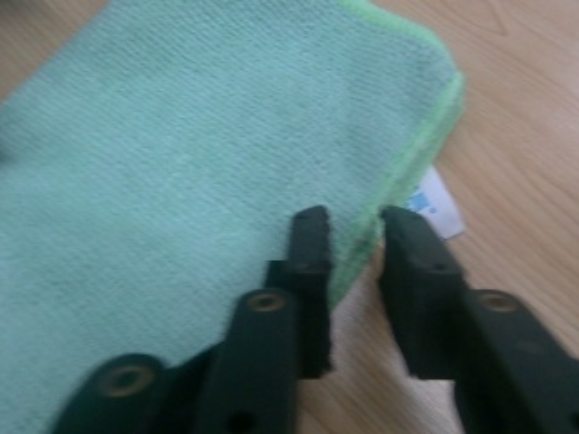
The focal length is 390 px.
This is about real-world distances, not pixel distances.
Question: Now find how far point (x=221, y=225) is from point (x=4, y=221).
Answer: 0.053 meters or so.

Question: Report the point-to-point distance between point (x=35, y=319) and point (x=351, y=176).
Answer: Around 0.082 meters.

Question: Is it the case that point (x=270, y=38) is closer to the camera than point (x=221, y=225)? Answer yes or no.
Answer: no

Question: Need depth of point (x=4, y=221) from the camera.
Answer: I'd estimate 0.102 meters.

